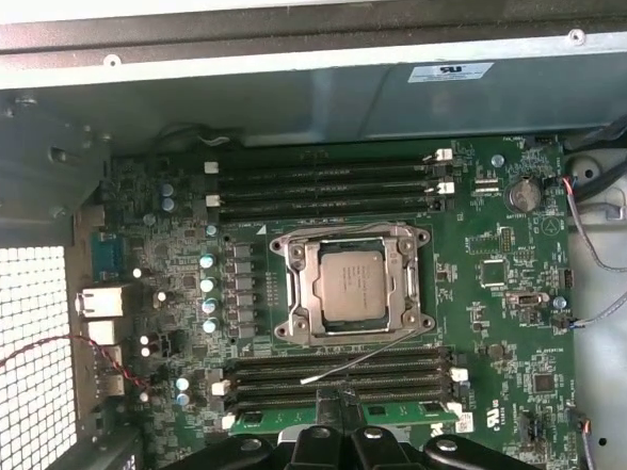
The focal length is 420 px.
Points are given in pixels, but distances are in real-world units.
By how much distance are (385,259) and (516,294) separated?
0.292ft

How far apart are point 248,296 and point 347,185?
0.094 meters

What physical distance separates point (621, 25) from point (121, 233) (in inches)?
10.59

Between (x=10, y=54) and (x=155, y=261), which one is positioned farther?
(x=155, y=261)

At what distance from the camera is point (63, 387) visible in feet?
0.742

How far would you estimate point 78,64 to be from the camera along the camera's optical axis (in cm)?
12.4

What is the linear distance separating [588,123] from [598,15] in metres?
0.159

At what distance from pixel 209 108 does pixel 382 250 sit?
13.5 cm

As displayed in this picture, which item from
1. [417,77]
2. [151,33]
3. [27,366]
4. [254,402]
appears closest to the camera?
[151,33]

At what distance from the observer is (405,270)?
267 millimetres

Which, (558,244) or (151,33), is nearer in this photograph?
(151,33)

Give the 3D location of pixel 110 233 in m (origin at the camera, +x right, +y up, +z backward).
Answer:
(-0.131, 0.001, -0.271)

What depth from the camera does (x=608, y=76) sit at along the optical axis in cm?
17.8

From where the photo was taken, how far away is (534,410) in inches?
10.72

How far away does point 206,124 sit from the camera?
227 millimetres

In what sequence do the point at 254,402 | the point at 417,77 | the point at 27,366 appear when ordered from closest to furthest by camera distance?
the point at 417,77
the point at 27,366
the point at 254,402

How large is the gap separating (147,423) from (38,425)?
3.08 inches

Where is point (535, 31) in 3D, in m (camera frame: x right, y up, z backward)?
(0.065, 0.060, -0.123)

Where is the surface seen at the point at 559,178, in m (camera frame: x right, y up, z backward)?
(0.158, 0.036, -0.270)

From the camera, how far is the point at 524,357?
0.273 metres

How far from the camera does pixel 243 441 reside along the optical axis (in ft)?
0.339

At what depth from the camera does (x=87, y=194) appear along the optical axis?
223 millimetres

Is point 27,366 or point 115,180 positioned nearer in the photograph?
point 27,366
